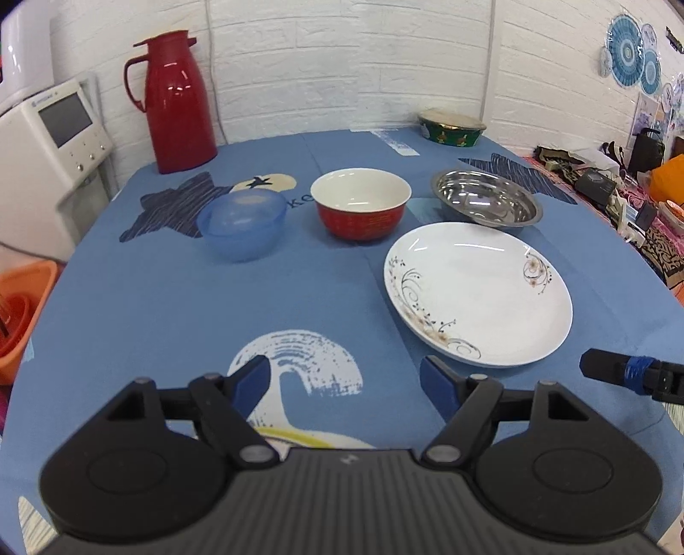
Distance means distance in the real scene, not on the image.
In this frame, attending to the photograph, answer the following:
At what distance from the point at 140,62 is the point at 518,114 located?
0.976 metres

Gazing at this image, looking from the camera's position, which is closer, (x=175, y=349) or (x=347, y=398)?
(x=347, y=398)

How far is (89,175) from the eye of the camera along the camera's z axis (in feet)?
1.501

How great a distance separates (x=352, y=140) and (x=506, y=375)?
0.564 m

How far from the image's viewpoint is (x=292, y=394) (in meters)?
0.217

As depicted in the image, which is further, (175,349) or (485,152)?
(485,152)

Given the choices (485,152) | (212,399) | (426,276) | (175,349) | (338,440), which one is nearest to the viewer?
(212,399)

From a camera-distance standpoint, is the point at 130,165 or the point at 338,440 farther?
the point at 130,165

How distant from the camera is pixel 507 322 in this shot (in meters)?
0.263

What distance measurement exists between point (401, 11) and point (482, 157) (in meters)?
0.392

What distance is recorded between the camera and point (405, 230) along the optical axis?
36.7 centimetres

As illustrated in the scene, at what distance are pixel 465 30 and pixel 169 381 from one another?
886 mm

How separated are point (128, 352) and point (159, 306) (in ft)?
0.196

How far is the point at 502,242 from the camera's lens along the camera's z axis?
0.314m

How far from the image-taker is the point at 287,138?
0.647 m

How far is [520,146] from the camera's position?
32.26 inches

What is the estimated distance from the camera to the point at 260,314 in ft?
0.895

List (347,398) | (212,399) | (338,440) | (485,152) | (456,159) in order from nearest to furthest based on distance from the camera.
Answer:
(212,399)
(338,440)
(347,398)
(456,159)
(485,152)

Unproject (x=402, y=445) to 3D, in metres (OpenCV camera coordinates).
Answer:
(0.033, 0.107, 0.190)

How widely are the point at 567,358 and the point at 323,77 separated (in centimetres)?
68.9

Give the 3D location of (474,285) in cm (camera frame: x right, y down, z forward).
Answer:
(11.9, 0.2, 29.7)

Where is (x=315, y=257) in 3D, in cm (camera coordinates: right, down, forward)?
(-3.9, -2.7, 33.1)

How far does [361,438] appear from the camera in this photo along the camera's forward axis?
194mm
